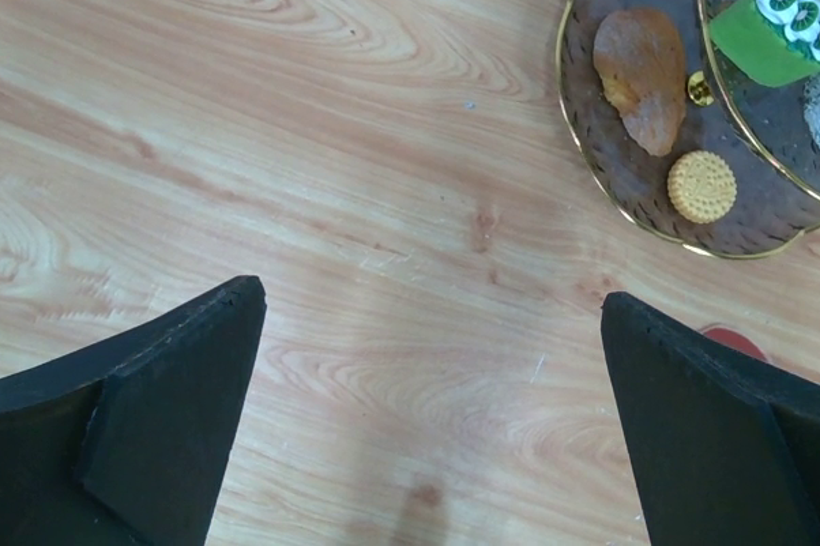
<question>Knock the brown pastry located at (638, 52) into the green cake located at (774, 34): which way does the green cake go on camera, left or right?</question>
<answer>right</answer>
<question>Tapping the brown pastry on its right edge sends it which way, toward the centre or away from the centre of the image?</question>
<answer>toward the centre</answer>
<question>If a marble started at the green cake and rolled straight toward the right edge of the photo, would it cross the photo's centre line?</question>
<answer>no</answer>
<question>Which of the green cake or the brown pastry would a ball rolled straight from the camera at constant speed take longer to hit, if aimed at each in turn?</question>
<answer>the brown pastry</answer>
